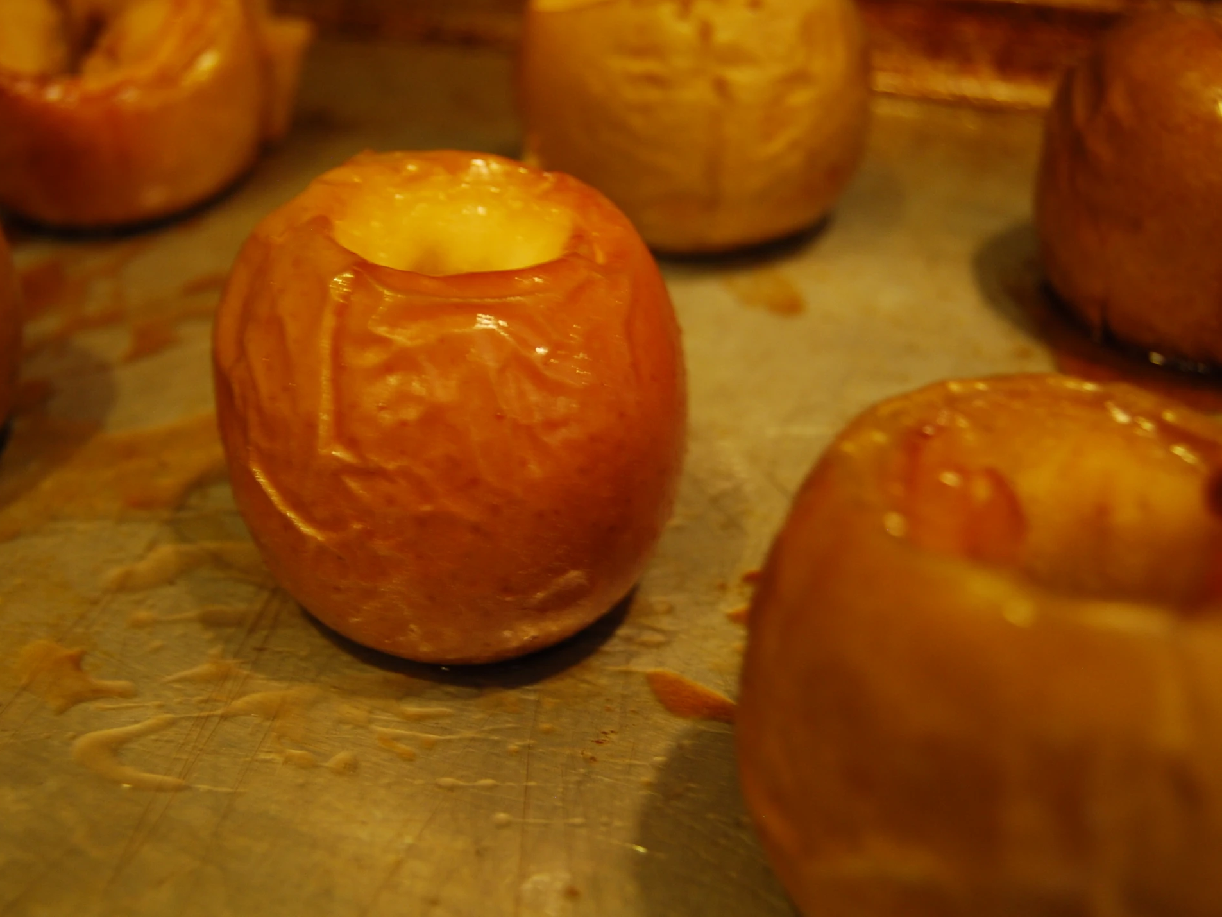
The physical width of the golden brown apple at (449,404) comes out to 6.9 cm.
